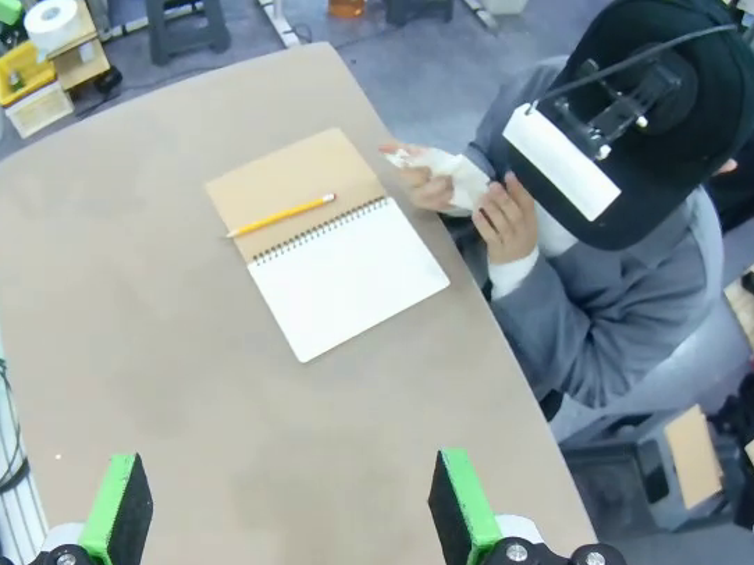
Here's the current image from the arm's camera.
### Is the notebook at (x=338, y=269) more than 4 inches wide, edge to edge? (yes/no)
Yes

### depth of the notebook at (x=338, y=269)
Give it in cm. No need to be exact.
61 centimetres

